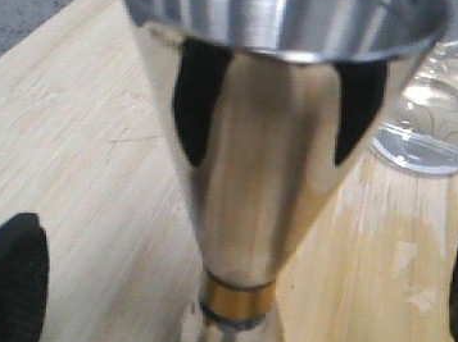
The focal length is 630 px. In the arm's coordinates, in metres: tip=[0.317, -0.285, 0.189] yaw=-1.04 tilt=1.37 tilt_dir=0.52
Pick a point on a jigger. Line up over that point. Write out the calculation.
Jigger: at (268, 109)
Spot straight below the gripper: (250, 286)
Gap right in the picture ≈ -0.003 m
Gap up in the picture ≈ -0.019 m (measured parallel to the ground, though from here the point appears above the landing spot)
Picture right, in the arm's axes = (cos(yaw), sin(yaw)) = (cos(-1.04), sin(-1.04)) = (0.506, -0.862)
Picture up, in the arm's axes = (-sin(yaw), cos(yaw)) = (0.862, 0.506)
Move = gap right × picture right + gap up × picture up = -0.003 × (0.506, -0.862) + (-0.019) × (0.862, 0.506) = (-0.018, -0.007) m
New position = tip + move = (0.317, -0.285) + (-0.018, -0.007) = (0.299, -0.292) m
Distance to move = √((-0.018)² + (-0.007)²) = 0.019 m
Lined up to begin with (within 0.02 m)? 0.019 < 0.02, so yes
